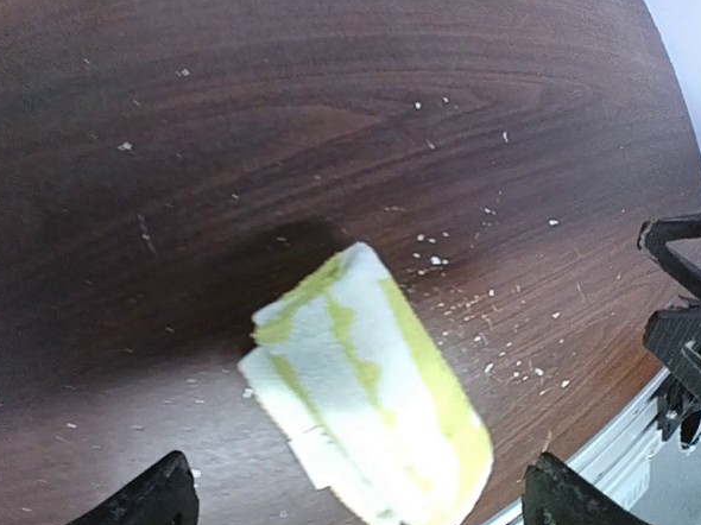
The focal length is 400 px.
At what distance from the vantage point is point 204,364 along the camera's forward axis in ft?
0.570

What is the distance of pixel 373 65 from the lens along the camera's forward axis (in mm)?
212

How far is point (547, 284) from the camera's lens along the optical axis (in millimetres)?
249

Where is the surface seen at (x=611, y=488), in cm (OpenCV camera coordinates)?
(24.1, 20.7, 27.4)

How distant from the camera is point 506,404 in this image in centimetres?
23.3

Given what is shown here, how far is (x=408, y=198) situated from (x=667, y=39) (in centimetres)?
50.4

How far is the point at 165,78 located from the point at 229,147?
2.02 inches

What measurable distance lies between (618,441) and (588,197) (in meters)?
0.219

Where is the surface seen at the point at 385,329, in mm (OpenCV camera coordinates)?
(14, 26, 154)

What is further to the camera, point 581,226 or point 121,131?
point 581,226

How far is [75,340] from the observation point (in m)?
0.153

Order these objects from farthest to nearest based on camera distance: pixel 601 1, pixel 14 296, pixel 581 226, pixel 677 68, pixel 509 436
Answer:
pixel 677 68 > pixel 601 1 > pixel 581 226 > pixel 509 436 > pixel 14 296

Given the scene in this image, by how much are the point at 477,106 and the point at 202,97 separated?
0.166m

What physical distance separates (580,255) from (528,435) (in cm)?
13.5

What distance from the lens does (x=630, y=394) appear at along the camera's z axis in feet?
0.942

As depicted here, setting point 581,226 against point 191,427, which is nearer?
point 191,427

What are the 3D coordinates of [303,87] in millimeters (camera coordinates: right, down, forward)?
(-25, -92, 197)

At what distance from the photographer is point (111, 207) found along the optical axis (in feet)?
0.531

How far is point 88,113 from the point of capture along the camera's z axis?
0.519ft

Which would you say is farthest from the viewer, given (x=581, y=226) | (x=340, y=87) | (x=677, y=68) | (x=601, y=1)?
(x=677, y=68)

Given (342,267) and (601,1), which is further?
(601,1)

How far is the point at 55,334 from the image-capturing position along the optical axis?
0.149m

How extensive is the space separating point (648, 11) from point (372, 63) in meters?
0.478
